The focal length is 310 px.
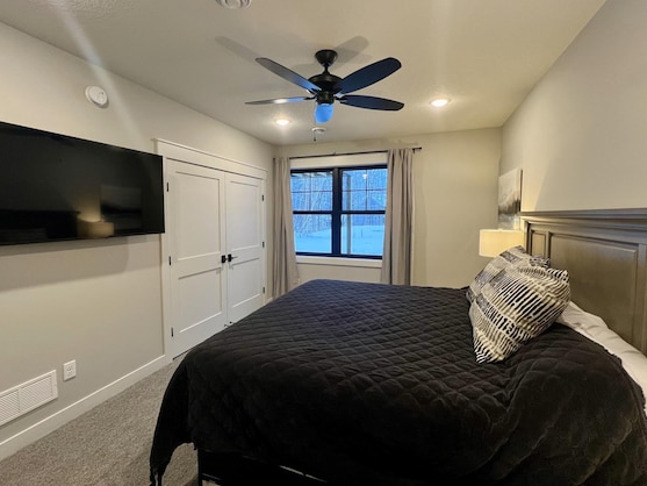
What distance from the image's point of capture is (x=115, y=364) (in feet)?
8.32

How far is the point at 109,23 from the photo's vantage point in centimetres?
175

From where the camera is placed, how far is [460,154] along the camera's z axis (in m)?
4.09

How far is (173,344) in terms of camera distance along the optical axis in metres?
3.11

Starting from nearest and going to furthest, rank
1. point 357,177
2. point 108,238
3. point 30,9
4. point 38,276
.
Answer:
point 30,9
point 38,276
point 108,238
point 357,177

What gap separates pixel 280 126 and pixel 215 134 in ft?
2.57

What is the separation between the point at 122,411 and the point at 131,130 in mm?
2217

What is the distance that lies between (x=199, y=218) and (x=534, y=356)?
3124mm

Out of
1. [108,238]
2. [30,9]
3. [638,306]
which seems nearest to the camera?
[638,306]

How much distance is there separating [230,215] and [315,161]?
163cm

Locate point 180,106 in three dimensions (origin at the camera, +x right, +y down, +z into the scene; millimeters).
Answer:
(-1442, -1378, 3043)

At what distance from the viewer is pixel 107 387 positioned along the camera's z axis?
2.46 meters

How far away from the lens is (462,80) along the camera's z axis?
2.55 metres

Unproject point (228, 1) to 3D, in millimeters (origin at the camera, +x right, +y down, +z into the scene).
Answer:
(-481, -1215, 1507)

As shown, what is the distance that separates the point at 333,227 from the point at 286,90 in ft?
8.34

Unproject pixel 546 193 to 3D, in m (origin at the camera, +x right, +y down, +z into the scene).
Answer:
(1.66, -0.37, 2.33)

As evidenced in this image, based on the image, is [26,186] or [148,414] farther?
[148,414]

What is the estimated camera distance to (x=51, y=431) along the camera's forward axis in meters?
2.08

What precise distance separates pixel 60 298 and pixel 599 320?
3170 millimetres

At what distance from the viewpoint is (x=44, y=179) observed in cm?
188

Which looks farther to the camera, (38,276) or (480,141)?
(480,141)

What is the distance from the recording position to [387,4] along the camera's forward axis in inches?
63.1

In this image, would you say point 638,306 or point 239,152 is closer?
point 638,306
